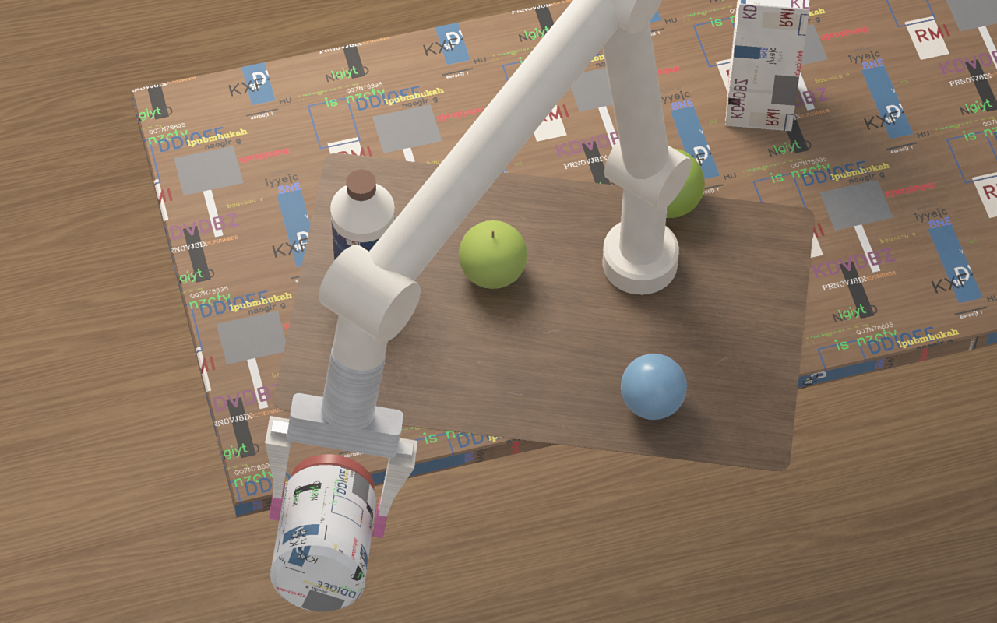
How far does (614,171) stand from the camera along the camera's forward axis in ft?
9.683

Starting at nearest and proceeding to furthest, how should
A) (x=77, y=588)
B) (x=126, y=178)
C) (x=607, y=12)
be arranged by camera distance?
(x=607, y=12), (x=77, y=588), (x=126, y=178)

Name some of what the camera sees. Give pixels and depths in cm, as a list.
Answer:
- jar [324,533]: 268.5 cm

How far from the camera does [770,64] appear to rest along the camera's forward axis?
122.54 inches

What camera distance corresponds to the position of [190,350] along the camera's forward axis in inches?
157.79

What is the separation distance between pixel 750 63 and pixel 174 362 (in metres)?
1.175

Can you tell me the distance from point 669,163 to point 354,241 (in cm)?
33.6

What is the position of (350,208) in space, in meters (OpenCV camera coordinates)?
(-0.150, -0.104, 2.996)

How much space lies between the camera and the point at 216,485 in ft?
12.775

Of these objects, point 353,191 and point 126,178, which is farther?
point 126,178

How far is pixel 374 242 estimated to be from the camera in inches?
118.95

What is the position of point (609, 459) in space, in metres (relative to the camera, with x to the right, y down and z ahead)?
(0.147, 0.195, 3.919)

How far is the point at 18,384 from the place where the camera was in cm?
397.7

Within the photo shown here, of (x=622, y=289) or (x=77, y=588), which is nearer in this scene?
(x=622, y=289)

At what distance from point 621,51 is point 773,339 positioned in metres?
0.487

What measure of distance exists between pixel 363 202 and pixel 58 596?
3.397 feet

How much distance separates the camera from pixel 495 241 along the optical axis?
3047 millimetres

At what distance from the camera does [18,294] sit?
13.304 ft
